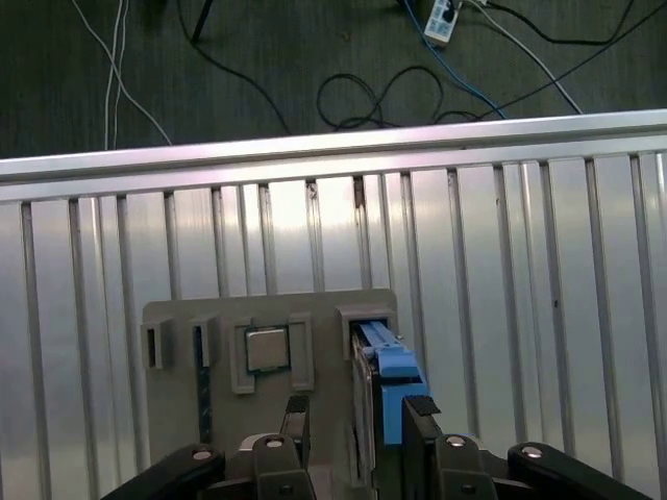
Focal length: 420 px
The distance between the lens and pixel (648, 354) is 34.9 cm.
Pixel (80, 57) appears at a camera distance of 119.7 cm.
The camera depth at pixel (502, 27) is 121.5 cm.
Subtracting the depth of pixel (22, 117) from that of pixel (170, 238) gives -84.4 cm.
